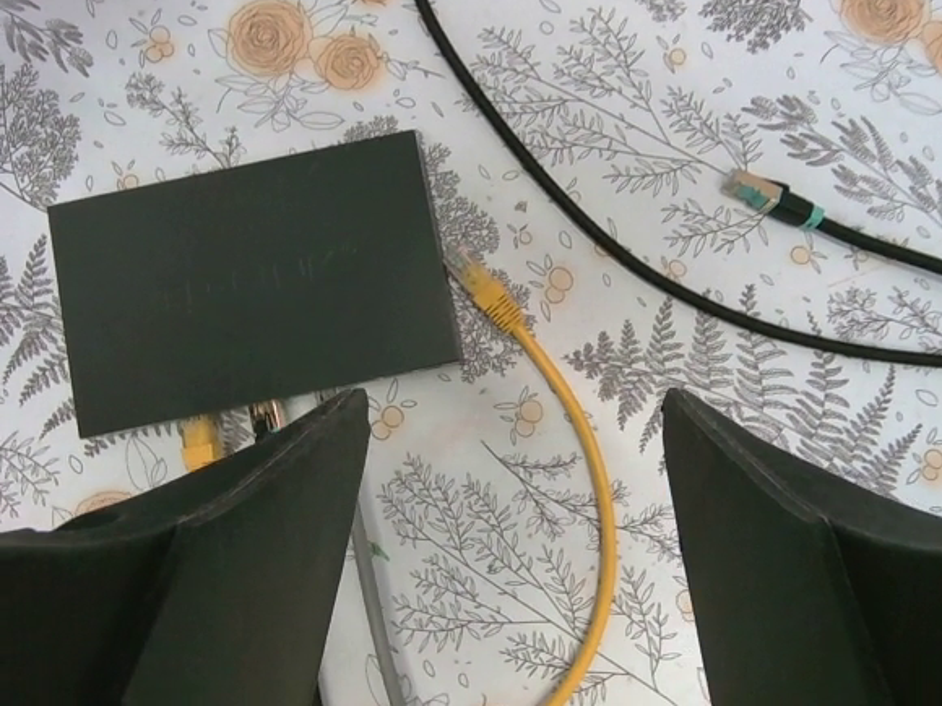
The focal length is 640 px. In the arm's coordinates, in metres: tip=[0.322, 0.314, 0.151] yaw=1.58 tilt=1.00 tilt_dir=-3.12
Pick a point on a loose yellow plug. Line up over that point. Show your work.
Loose yellow plug: pixel (484, 288)
Going straight down, the gripper lands at: (523, 406)
Error right in the picture ≈ -0.016 m
Error up in the picture ≈ 0.050 m
Picture right, in the arm's axes = (cos(yaw), sin(yaw)) = (cos(1.58), sin(1.58)) = (-0.009, 1.000)
Picture up, in the arm's axes = (-sin(yaw), cos(yaw)) = (-1.000, -0.009)
Move = error right × picture right + error up × picture up = -0.016 × (-0.009, 1.000) + 0.050 × (-1.000, -0.009) = (-0.050, -0.016) m
New position = tip + move = (0.322, 0.314) + (-0.050, -0.016) = (0.272, 0.298) m
Distance to move = √((-0.050)² + (-0.016)²) = 0.052 m
Lined up already (within 0.02 m)? 0.052 ≥ 0.02, so no
